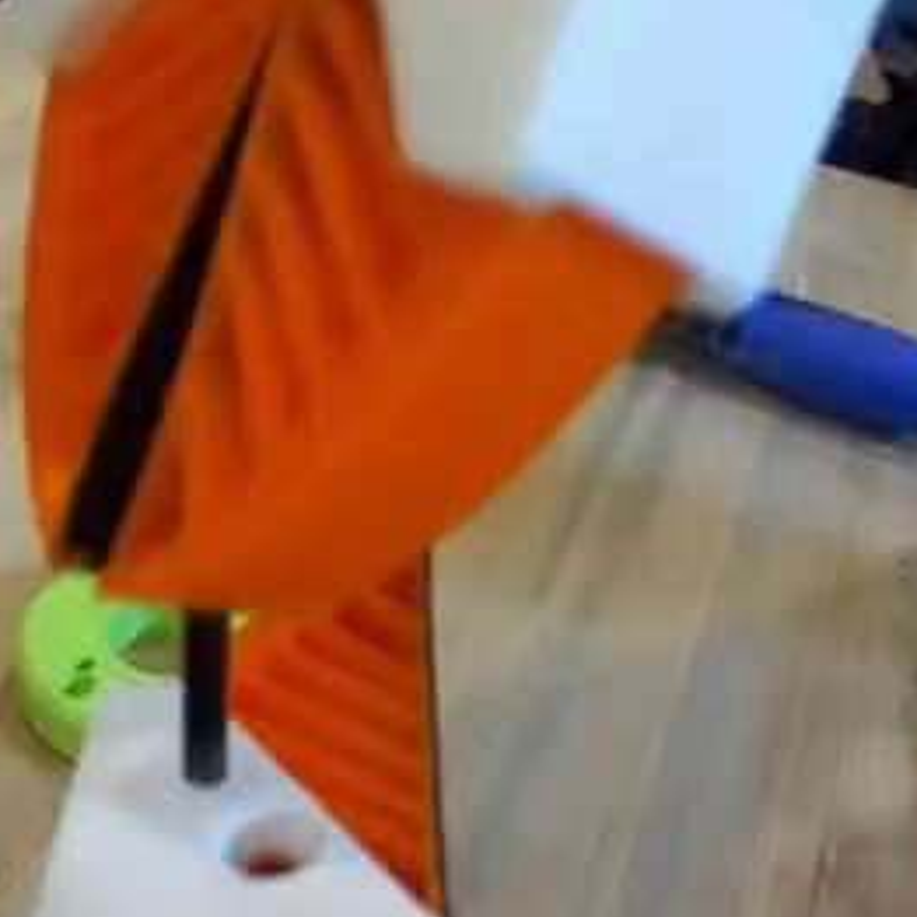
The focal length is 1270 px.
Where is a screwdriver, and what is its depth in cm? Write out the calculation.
Position in the image: (859, 372)
Endpoints: (820, 414), (853, 315)
Size in pixels = sqrt((853 - 820)^2 + (414 - 315)^2) = 104 px
Real size ≈ 4.8 cm
Depth = focal length * real size / size in pixels = 1270 * 4.8 / 104 = 58.6 cm
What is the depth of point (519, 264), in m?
0.106
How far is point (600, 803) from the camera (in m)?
0.382
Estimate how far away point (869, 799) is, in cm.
40.1
